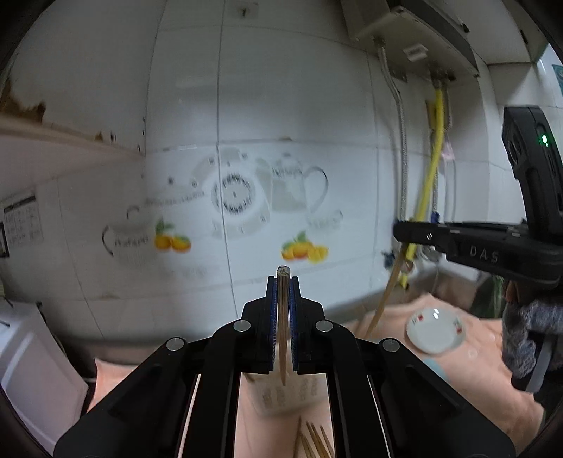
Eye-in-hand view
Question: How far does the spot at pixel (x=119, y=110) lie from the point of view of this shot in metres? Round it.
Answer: 0.19

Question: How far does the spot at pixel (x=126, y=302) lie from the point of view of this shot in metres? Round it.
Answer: 0.32

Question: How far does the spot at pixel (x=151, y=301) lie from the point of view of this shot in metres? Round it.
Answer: 0.34

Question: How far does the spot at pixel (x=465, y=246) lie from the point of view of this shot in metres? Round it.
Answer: 0.09

